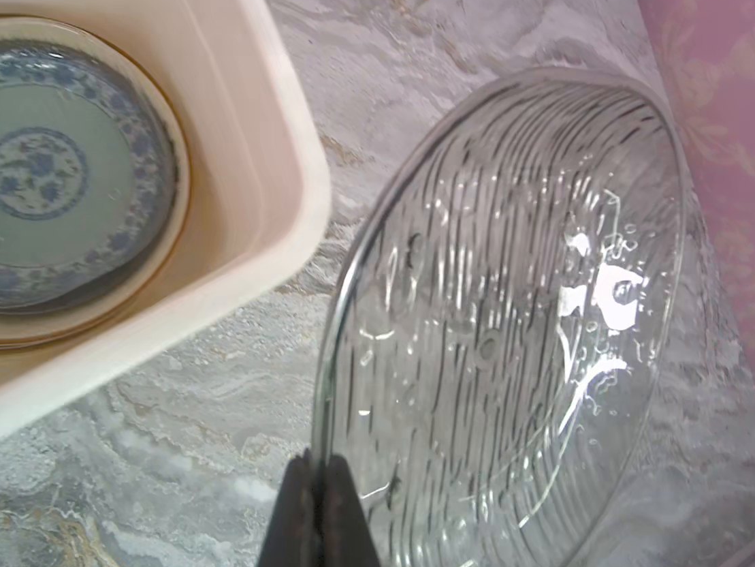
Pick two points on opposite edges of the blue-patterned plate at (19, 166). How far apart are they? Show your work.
Real size ≈ 14.8 cm
Edges: (19, 39), (19, 309)
Size in pixels = 309 − 39 = 270 px
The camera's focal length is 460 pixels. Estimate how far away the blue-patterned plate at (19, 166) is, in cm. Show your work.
Depth = focal length × real size ÷ size in pixels = 460 × 14.8 ÷ 270 = 25.2 cm
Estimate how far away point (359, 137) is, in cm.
43.1
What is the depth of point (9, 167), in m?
0.269
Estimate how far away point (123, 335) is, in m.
0.160
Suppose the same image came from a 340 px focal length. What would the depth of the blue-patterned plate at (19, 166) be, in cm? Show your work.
Depth = focal length × real size ÷ size in pixels = 340 × 14.8 ÷ 270 = 18.6 cm
